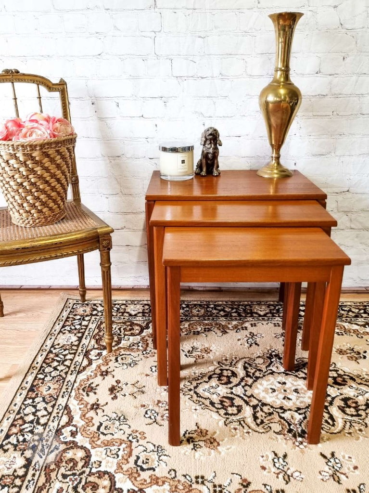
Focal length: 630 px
Of the smallest teak table @ [254, 267] and the bronze dog figurine, the one nearer the lens is the smallest teak table.
The range from the camera to the glass candle jar is 192 centimeters.
Measured from the camera, the brass vase foot is 200 centimeters away.
